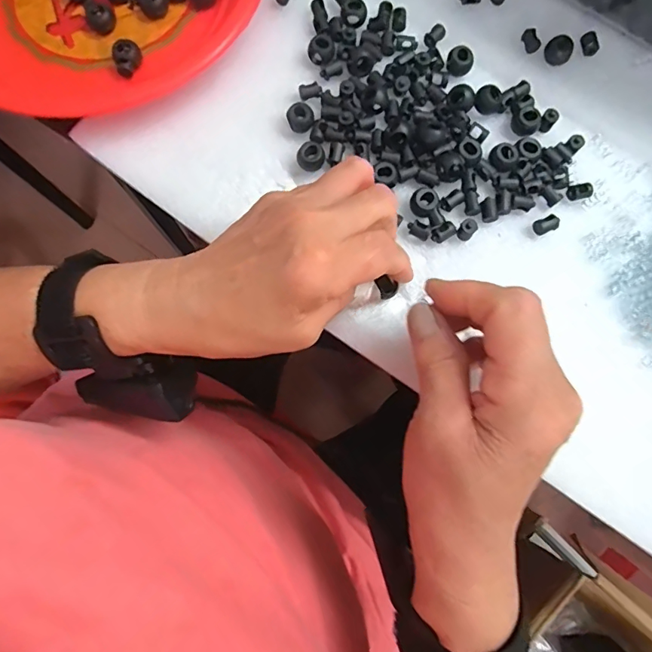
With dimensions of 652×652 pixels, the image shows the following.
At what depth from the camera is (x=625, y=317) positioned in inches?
10.78

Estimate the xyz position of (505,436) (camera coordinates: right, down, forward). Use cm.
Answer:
(6.8, 4.2, 17.2)

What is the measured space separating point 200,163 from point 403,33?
162 mm

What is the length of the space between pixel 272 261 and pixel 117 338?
87mm

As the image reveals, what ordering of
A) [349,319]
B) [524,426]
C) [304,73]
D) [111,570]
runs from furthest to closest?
[304,73] > [349,319] > [111,570] > [524,426]

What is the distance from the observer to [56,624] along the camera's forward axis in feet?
0.567

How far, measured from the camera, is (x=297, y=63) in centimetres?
30.6

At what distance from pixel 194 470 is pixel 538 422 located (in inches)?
8.26

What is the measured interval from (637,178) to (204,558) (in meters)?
0.342

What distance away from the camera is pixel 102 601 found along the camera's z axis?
0.187 meters

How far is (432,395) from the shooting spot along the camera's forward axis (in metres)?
0.196

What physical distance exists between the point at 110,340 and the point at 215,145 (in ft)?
0.477

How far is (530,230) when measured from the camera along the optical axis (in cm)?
28.6

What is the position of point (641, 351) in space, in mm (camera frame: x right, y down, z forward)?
(187, 15, 270)

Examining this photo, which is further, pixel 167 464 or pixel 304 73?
pixel 304 73

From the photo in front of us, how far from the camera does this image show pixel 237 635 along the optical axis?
0.207 metres

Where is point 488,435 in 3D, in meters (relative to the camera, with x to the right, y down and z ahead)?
(0.062, 0.042, 0.175)

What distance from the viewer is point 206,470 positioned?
0.298 meters

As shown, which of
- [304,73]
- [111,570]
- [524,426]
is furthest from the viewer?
[304,73]

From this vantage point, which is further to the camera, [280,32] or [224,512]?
[280,32]

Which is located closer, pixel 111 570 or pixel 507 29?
pixel 111 570

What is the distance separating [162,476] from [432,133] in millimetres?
259

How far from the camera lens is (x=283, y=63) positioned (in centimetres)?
30.6
